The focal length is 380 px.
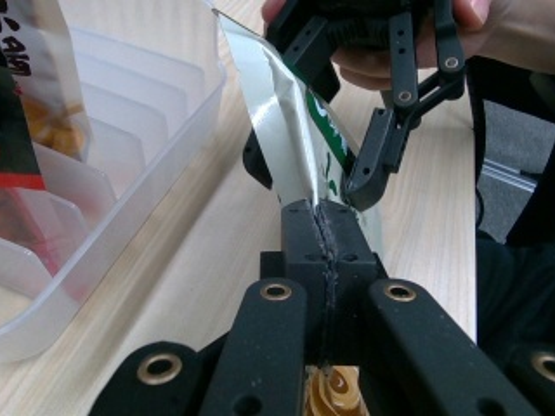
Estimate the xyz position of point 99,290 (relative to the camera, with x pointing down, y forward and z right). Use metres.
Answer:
(0.046, 0.211, -0.100)

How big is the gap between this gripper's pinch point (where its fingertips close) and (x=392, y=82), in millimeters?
95

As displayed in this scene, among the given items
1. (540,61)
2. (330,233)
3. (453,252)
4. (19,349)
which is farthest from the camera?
(540,61)

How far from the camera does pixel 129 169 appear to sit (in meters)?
0.219

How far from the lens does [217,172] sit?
28.0cm

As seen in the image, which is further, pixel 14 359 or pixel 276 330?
pixel 14 359

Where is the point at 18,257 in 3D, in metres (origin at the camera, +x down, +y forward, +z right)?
(0.020, 0.155, -0.107)

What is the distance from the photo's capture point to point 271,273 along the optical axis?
0.086 m

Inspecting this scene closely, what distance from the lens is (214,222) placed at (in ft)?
0.824

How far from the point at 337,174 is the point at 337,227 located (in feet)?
0.194

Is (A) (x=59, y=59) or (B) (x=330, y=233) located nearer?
(B) (x=330, y=233)

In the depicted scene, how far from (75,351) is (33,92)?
12.6 cm

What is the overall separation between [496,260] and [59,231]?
0.343 m

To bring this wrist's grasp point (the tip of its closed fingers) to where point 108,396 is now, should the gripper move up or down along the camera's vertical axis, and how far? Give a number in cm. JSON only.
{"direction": "down", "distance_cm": 1.8}

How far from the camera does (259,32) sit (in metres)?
0.418

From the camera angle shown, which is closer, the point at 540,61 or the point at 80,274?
the point at 80,274

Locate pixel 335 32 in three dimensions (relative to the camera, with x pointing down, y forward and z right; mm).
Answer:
(-91, 194, 30)

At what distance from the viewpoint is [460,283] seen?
0.249 metres

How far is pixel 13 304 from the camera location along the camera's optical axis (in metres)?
0.198

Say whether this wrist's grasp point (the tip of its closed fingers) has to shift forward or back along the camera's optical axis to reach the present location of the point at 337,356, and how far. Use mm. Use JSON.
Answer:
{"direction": "back", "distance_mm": 33}

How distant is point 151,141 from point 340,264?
0.217 metres

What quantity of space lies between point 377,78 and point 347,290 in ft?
0.583

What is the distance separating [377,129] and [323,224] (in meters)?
0.088

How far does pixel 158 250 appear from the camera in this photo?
0.232 metres

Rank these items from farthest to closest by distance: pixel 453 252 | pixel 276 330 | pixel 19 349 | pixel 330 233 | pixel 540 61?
pixel 540 61
pixel 453 252
pixel 19 349
pixel 330 233
pixel 276 330

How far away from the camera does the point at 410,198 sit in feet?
0.956

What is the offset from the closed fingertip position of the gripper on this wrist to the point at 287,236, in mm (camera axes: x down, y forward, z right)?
(-1, -25, -8)
